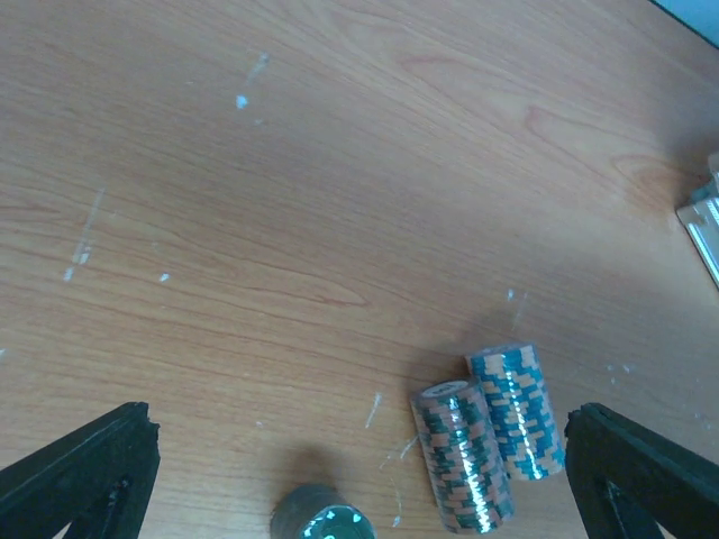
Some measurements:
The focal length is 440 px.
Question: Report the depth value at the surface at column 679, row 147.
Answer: 40.0 cm

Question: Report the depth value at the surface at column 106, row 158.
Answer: 21.3 cm

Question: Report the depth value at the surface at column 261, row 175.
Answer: 24.2 cm

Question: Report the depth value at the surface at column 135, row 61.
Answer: 22.7 cm

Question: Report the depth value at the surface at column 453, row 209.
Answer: 28.8 cm

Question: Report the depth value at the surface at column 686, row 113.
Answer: 41.5 cm

